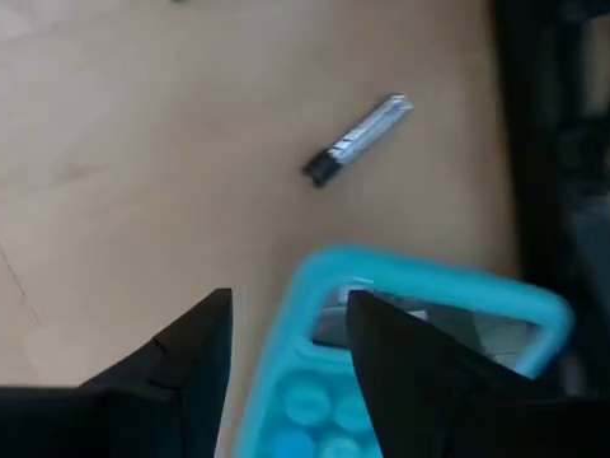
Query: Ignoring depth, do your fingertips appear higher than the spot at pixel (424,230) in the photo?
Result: No
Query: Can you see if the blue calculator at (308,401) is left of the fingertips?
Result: No
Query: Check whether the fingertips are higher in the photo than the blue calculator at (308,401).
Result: Yes
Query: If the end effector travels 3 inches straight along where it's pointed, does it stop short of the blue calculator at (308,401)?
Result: No
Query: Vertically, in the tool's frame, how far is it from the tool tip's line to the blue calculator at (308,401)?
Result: Down by 2.5 inches
